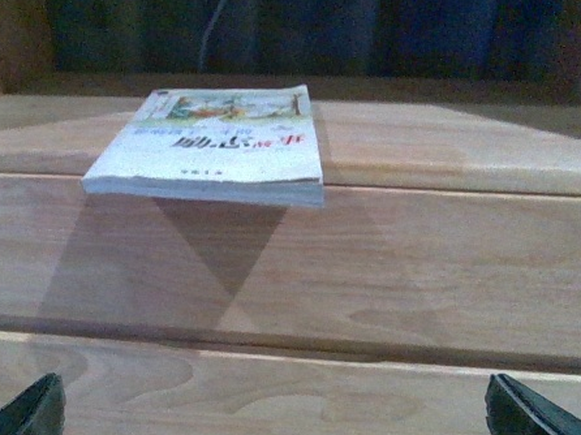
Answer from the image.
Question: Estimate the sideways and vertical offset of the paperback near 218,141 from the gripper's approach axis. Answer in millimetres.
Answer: Go 17 mm to the left and 26 mm down.

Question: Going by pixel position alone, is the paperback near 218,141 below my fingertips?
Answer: No.

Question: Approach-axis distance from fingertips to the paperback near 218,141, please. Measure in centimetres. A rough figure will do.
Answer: About 27 cm, forward only.

